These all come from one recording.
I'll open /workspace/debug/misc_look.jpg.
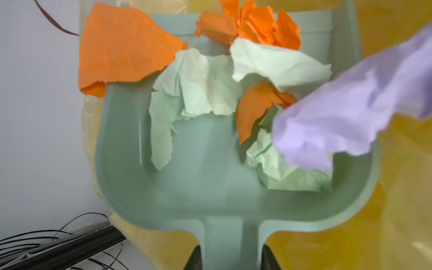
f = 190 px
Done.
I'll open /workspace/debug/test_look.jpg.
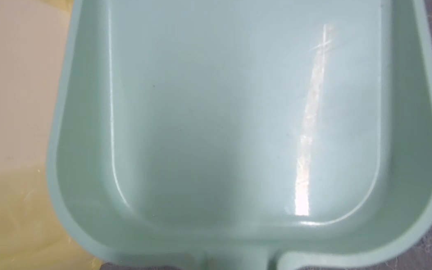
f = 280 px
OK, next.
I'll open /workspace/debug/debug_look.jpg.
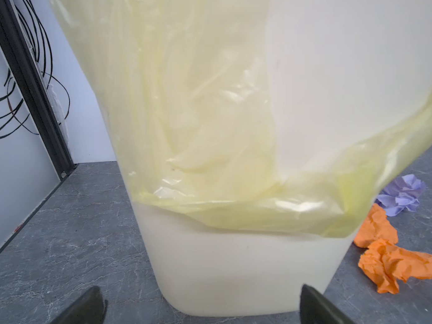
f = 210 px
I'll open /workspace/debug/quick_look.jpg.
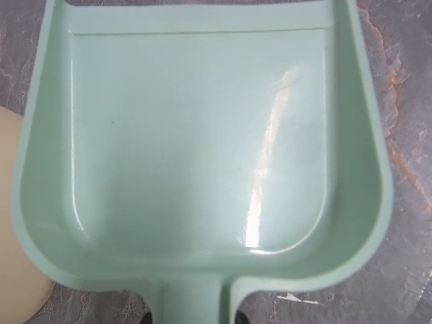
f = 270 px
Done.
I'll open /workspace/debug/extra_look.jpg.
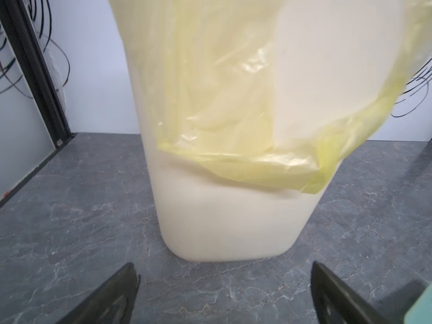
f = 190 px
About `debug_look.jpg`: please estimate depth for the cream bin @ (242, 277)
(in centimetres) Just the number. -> 15.7
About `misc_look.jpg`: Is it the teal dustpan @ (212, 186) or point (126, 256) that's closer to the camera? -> teal dustpan @ (212, 186)
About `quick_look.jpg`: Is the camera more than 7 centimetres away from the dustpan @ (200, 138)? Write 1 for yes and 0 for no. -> 1
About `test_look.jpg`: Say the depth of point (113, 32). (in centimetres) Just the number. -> 13.5
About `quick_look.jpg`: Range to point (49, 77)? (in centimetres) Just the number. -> 11.7
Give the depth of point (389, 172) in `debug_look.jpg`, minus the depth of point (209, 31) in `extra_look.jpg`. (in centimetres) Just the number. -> 2.1
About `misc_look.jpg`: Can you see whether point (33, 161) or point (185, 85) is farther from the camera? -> point (33, 161)
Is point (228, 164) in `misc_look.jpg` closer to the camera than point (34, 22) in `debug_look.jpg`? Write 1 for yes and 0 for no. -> 1
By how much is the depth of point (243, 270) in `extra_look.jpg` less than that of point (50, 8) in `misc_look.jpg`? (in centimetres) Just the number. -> 5.7
